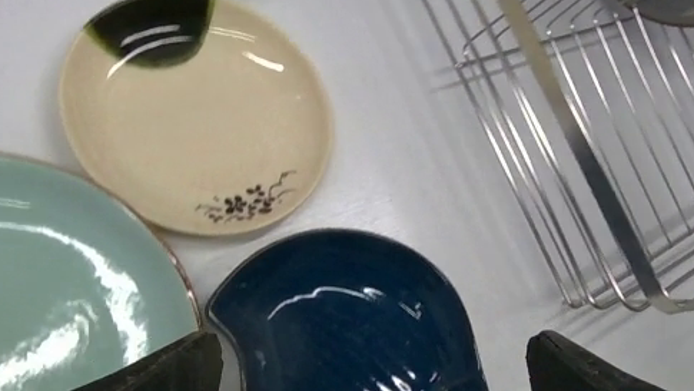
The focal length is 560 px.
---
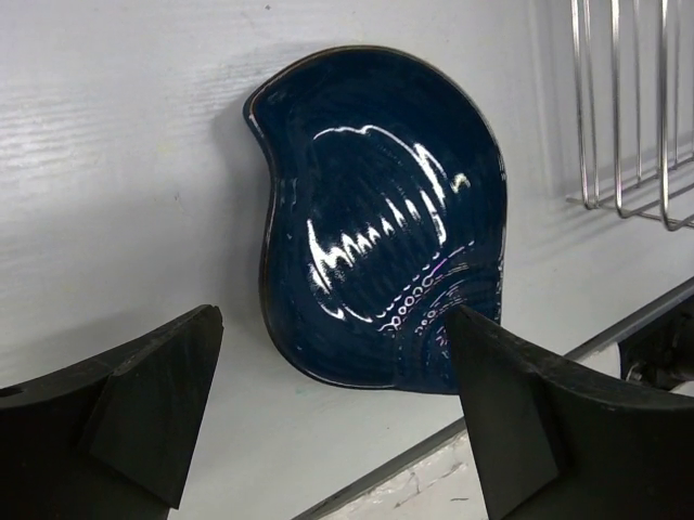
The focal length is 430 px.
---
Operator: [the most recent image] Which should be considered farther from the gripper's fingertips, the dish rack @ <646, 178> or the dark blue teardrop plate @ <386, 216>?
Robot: dish rack
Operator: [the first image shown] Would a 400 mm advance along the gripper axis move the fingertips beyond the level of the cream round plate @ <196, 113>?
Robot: Yes
